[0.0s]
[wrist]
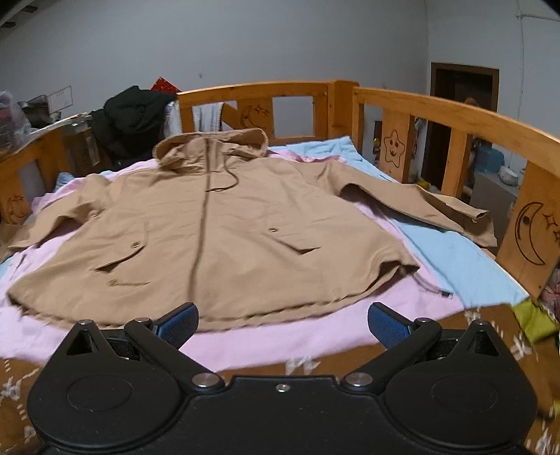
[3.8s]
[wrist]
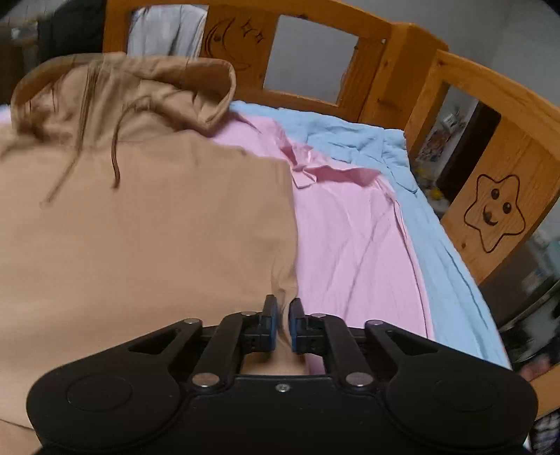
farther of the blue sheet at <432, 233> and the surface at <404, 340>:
blue sheet at <432, 233>
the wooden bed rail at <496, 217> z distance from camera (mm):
253
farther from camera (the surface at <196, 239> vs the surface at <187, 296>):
surface at <196, 239>
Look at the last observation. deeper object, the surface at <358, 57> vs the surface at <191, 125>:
surface at <358, 57>
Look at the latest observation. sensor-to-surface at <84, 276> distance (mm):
154
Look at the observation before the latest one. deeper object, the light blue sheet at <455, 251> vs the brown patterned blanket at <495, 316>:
light blue sheet
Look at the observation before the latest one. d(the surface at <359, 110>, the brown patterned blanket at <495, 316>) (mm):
778
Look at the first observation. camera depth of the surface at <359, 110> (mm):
792
